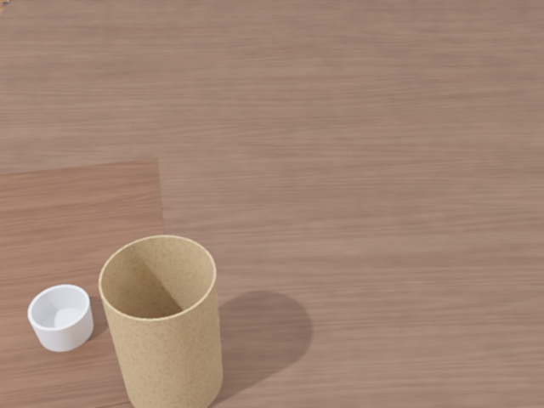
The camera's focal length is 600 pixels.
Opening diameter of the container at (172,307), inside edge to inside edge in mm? 88 mm.
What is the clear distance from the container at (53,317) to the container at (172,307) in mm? 55 mm.
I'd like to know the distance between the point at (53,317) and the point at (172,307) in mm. 139 mm.
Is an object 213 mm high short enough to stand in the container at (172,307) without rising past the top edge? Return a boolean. False
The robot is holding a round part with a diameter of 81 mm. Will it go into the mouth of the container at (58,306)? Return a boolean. False
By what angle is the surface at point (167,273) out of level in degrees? 90°.
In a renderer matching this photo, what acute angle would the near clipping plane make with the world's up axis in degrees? 40°.
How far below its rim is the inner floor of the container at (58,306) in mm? 31 mm.
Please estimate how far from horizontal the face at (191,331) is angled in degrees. 90°.
